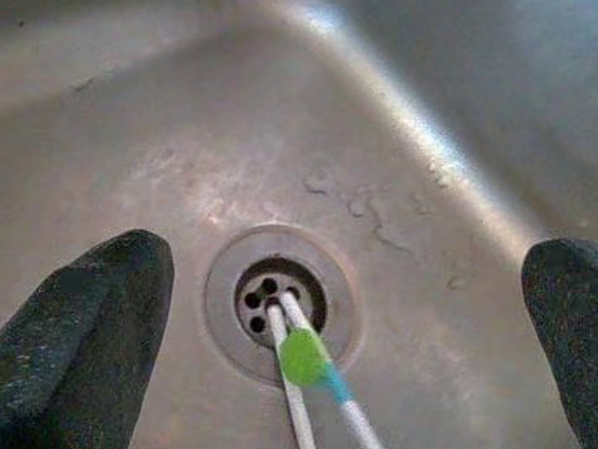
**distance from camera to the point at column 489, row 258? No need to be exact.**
The scene depth at the point at column 489, row 258 is 34 cm.

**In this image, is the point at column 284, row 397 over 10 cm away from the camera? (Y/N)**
Y

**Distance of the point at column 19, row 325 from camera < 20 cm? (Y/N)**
Y

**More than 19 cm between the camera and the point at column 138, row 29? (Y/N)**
Y

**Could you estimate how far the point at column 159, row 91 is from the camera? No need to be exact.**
The z-distance from the camera to the point at column 159, row 91 is 31 cm.

